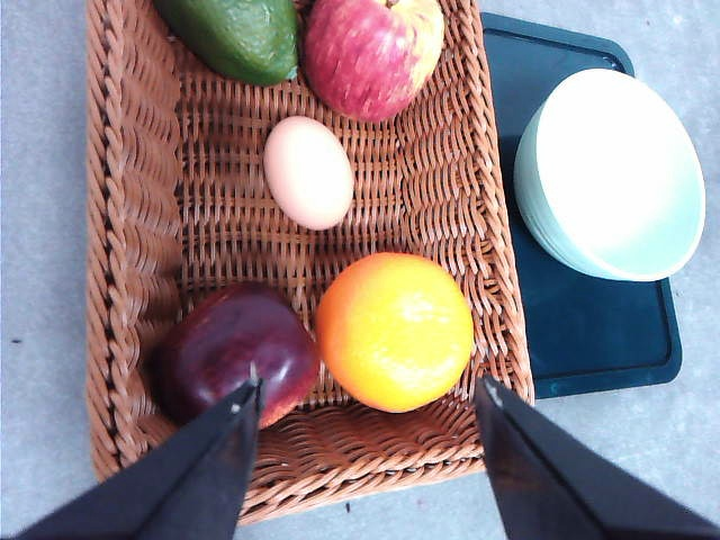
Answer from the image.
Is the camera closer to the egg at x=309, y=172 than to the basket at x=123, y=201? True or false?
False.
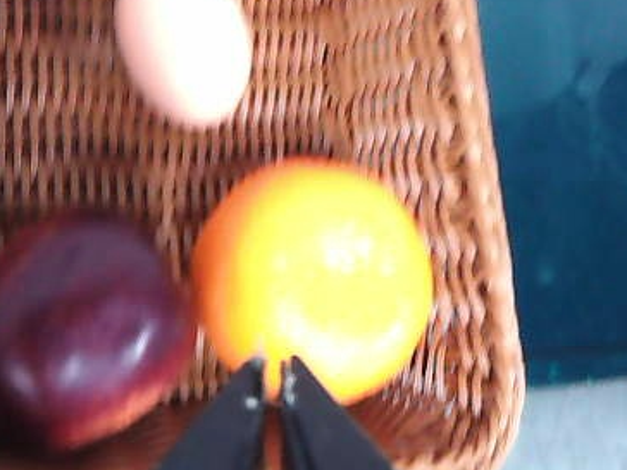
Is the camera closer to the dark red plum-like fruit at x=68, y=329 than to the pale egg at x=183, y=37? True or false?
True.
